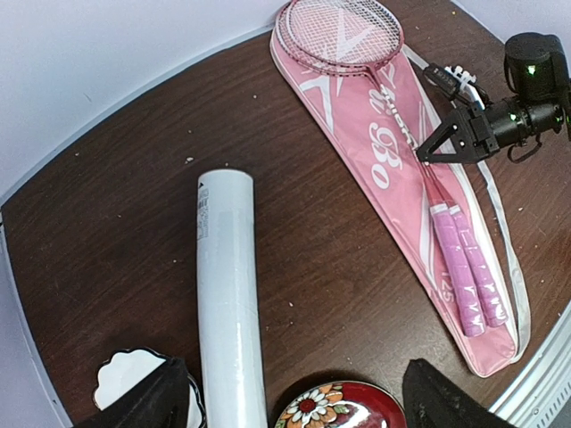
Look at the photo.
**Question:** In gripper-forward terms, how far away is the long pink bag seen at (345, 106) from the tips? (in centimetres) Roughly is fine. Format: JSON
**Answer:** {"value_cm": 40}

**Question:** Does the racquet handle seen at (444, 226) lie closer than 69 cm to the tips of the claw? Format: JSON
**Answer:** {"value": true}

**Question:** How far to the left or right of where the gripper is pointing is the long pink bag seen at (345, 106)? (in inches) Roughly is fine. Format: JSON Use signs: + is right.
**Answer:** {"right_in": 3}

